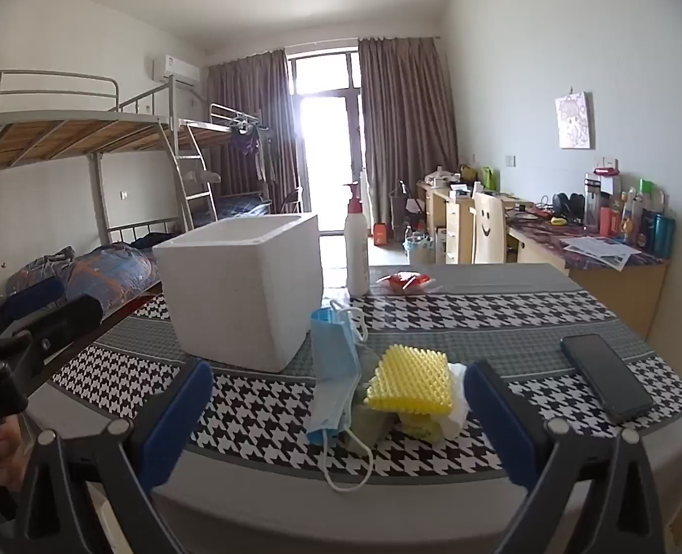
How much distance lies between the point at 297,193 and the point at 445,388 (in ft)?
10.049

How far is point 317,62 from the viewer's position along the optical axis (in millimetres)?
3415

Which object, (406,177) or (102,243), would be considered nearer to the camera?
(102,243)

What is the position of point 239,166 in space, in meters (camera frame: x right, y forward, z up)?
(-1.385, 3.823, 1.516)

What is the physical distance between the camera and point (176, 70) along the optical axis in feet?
8.539

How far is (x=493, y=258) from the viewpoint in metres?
1.194

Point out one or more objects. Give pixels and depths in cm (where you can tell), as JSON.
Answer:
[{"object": "yellow ridged sponge", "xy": [411, 380], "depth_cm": 23.0}, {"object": "red packet", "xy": [404, 281], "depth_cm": 53.6}, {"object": "white pump bottle", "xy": [355, 244], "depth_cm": 50.6}, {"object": "dark phone", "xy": [607, 378]}, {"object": "blue face mask", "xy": [335, 373], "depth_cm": 30.4}]

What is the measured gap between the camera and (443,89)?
10.545 feet

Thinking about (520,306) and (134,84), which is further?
(134,84)

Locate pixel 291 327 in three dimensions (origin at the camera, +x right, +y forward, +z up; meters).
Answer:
(-0.060, 0.362, -0.061)

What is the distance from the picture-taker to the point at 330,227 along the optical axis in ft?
13.703

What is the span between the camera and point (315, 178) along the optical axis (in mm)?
3963

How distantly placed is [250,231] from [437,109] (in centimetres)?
377.8

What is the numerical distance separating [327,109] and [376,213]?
1571 mm

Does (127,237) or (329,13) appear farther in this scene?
(329,13)

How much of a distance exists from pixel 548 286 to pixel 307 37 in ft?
13.978

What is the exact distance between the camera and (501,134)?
2056 mm

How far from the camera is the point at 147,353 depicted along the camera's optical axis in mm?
384
